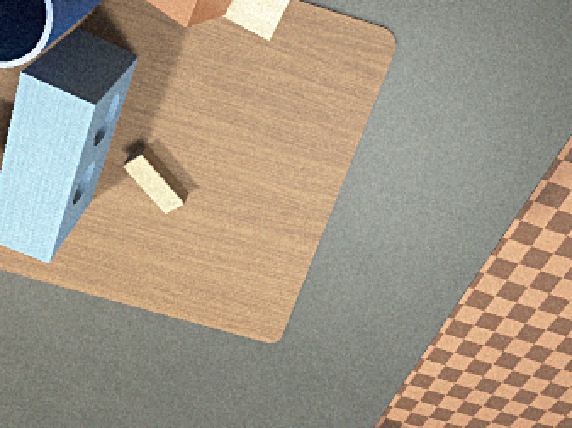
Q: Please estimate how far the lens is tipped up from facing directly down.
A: About 37 degrees
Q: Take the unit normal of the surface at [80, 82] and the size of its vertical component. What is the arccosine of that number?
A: About 90 degrees
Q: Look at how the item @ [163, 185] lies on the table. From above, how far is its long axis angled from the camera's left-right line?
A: About 56 degrees
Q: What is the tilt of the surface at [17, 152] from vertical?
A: About 90 degrees
